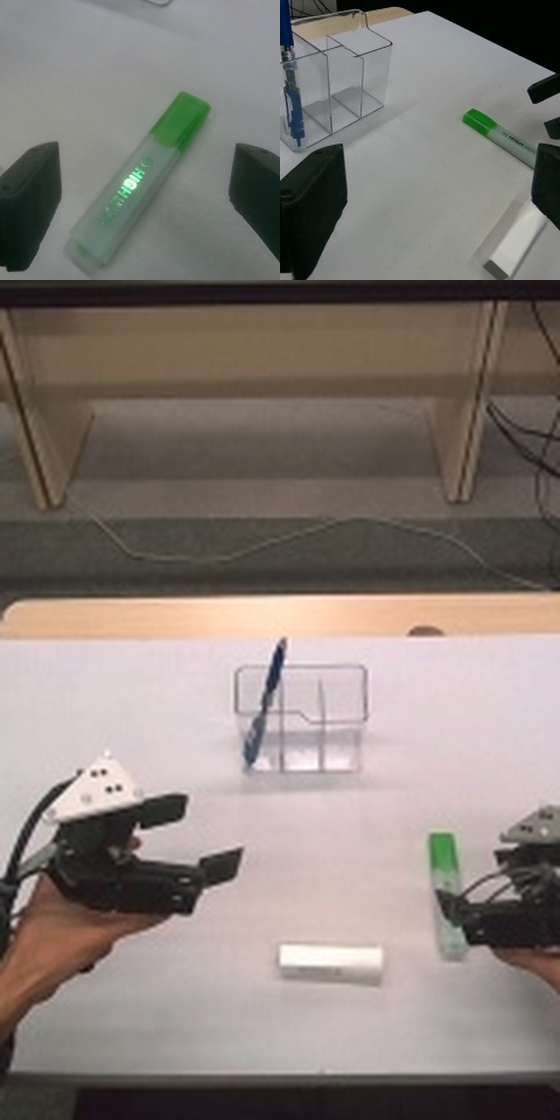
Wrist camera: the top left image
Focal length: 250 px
### would the highlighter near (140, 175) be more than 0.01 m across
Write 1 for yes and 0 for no.
1

### Please estimate the real-world length of the highlighter near (140, 175), taking its longest visible dimension. In metres, please.
0.122 m

### How far is the highlighter near (140, 175) from me, looking through this camera, in metres?
0.142 m

